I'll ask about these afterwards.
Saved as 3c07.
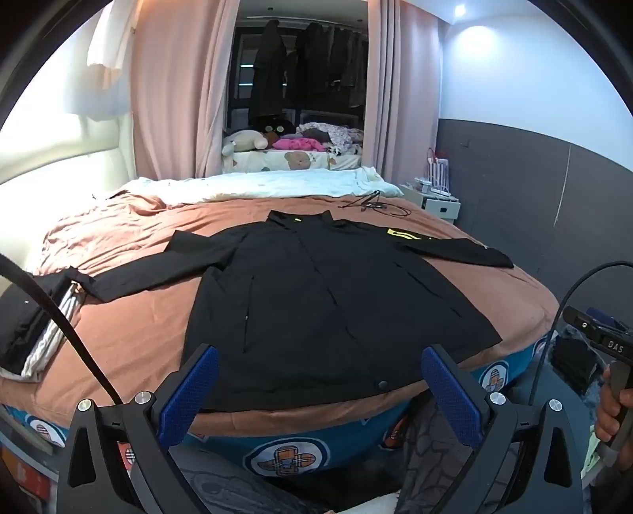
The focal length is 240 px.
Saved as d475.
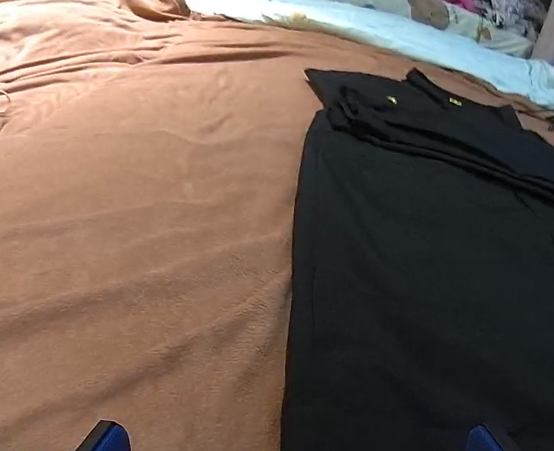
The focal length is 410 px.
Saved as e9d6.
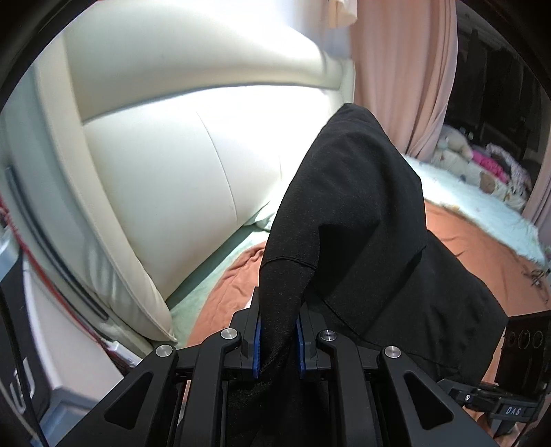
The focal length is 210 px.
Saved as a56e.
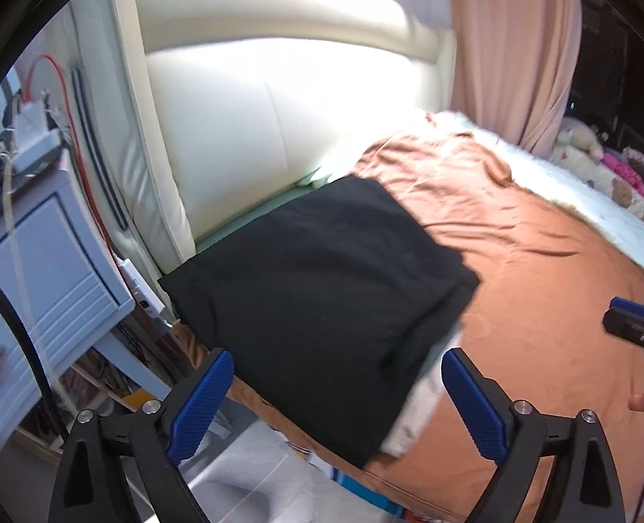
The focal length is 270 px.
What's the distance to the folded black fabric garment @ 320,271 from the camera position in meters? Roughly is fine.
Somewhere near 0.29 m.

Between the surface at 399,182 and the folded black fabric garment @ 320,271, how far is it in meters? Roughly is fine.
Somewhere around 0.40 m.

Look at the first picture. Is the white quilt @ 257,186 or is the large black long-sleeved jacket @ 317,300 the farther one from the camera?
That's the white quilt.

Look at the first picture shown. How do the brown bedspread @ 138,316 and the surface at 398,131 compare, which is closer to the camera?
Going with the brown bedspread @ 138,316.

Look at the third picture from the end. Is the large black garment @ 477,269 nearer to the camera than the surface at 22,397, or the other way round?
The surface at 22,397 sits closer.

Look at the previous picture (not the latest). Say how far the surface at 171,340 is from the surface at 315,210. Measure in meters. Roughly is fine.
Best guess: 0.37 m.

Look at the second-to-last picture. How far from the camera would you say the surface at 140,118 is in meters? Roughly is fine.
Somewhere near 0.22 m.

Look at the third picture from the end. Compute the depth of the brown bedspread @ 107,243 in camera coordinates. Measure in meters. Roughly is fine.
About 0.25 m.

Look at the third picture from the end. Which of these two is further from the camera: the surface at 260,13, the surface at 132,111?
The more distant is the surface at 260,13.

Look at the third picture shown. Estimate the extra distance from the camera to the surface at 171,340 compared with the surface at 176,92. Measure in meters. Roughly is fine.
Estimated 0.06 m.

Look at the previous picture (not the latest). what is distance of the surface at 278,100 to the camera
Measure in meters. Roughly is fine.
Its depth is about 0.54 m.

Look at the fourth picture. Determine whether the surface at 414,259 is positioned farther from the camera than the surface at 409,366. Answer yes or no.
yes

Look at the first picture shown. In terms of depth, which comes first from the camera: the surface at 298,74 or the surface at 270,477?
I'd say the surface at 270,477.

